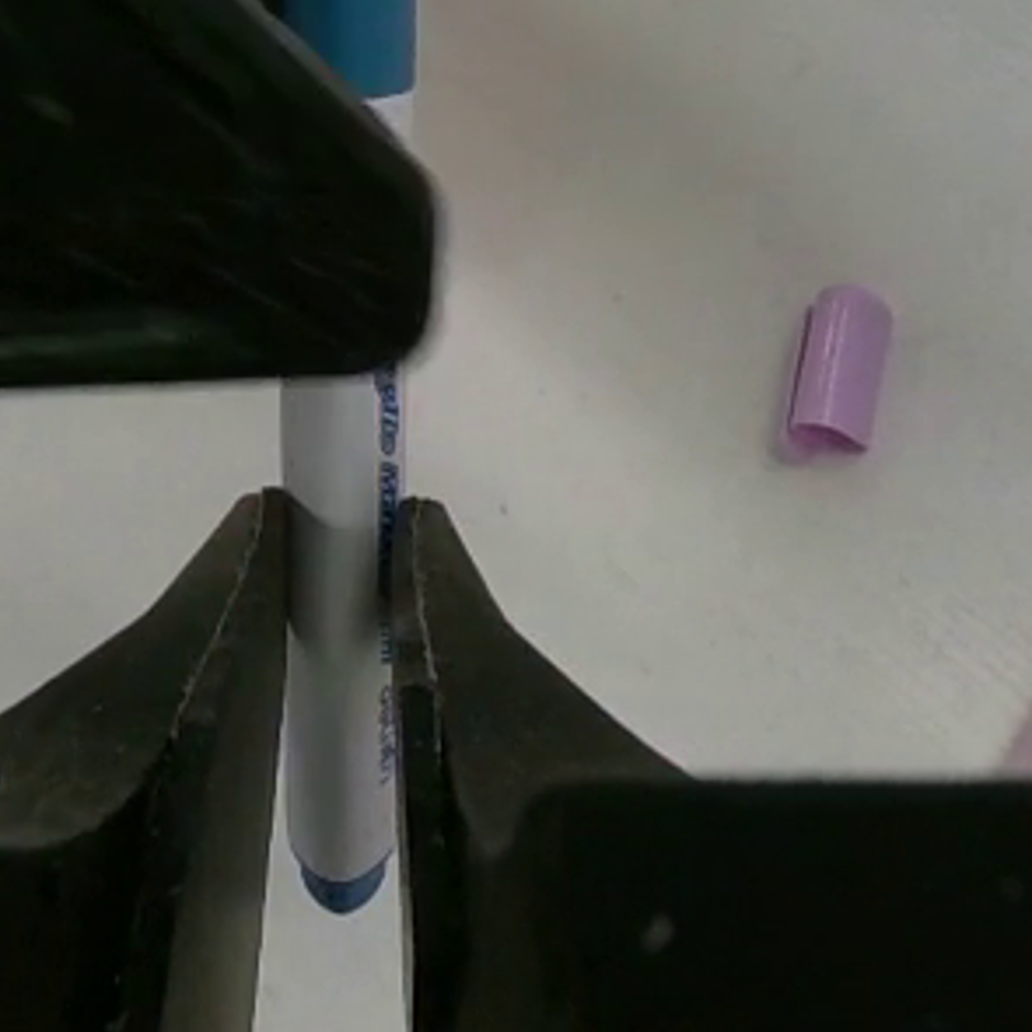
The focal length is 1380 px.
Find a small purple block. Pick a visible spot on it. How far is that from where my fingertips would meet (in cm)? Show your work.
Where the fingertips would meet: pixel (344, 534), depth: about 14.9 cm
Small purple block: pixel (848, 323), depth: about 34.5 cm
Ahead = object depth - fingertip depth = 34.5 - 14.9 = 19.6 cm
Right of the fingertips: about 11.8 cm
Down from the fingertips: about -3.1 cm
Straight-line distance = sqrt(ahead^2 + right^2 + down^2) = sqrt(19.6^2 + 11.8^2 + (-3.1)^2) = 23.1 cm
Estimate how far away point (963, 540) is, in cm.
33.6
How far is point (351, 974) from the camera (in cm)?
35.0
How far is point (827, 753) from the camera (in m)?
0.330
